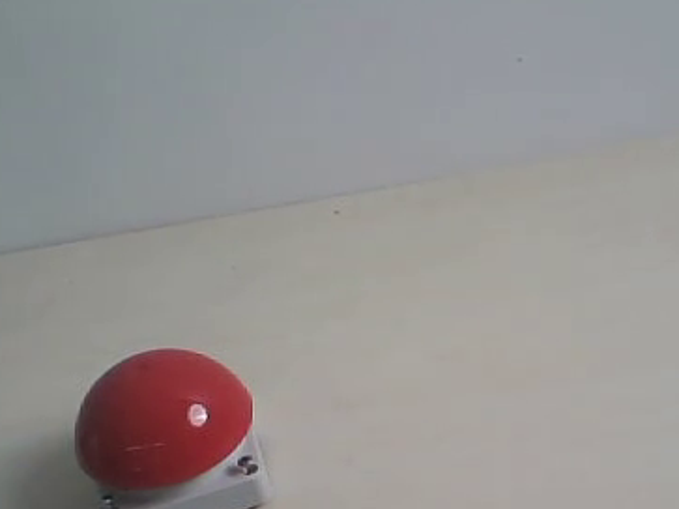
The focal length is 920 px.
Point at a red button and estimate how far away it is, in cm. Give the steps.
Location: (165, 414)
Endpoints: (78, 426), (251, 409)
Size in pixels = sqrt((251 - 78)^2 + (426 - 409)^2) = 174 px
True size ≈ 8.3 cm
Distance = focal length * true size / size in pixels = 920 * 8.3 / 174 = 43.9 cm
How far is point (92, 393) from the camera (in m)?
0.460
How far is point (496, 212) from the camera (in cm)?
65.9
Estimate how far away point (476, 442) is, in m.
0.493
